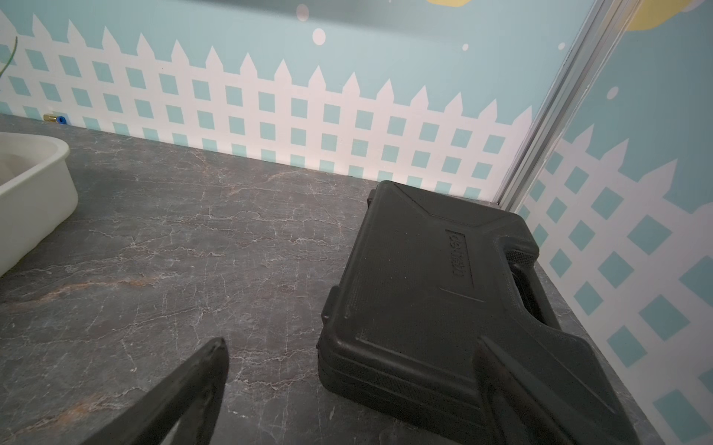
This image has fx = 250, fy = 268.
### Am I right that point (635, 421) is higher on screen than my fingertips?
No.

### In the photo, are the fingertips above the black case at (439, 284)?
No.

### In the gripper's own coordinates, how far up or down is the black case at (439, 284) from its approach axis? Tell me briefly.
It's 5 centimetres down in the gripper's frame.

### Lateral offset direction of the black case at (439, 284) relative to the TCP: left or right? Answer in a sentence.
Relative to the gripper, the black case at (439, 284) is on the right.

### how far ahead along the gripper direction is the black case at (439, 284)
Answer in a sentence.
In the pointing direction, the distance still to close between the jaws and the black case at (439, 284) is 10 centimetres.

